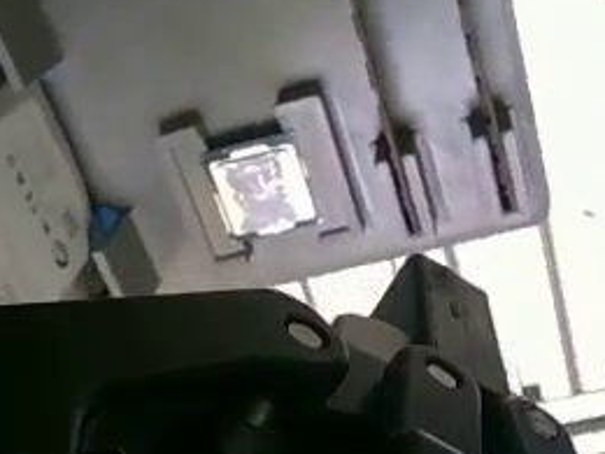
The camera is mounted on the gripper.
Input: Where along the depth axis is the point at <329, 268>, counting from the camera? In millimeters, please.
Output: About 375 millimeters.
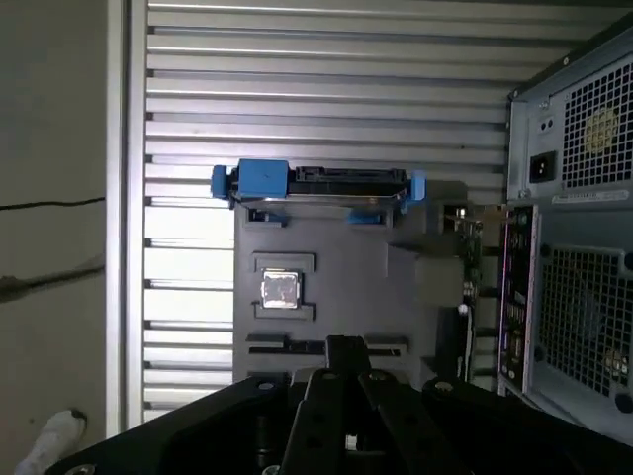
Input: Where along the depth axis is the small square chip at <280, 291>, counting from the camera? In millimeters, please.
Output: About 354 millimeters.
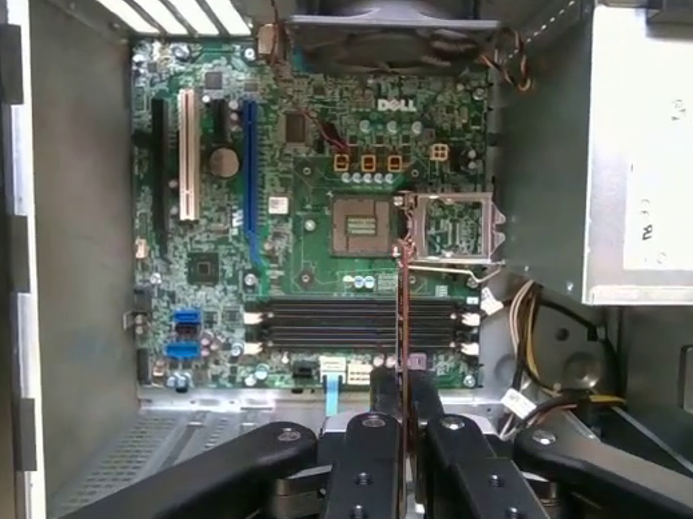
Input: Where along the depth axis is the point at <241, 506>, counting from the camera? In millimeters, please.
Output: About 97 millimeters.
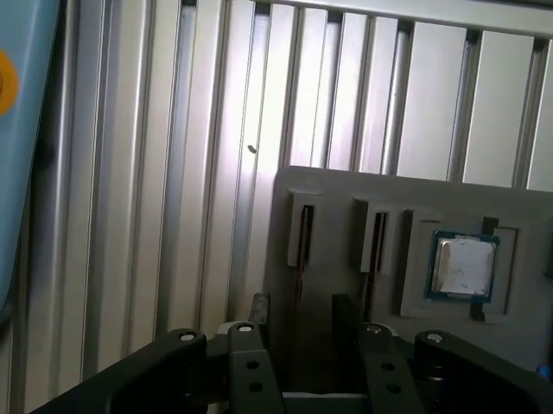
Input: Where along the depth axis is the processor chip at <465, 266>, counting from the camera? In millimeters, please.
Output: About 180 millimeters.
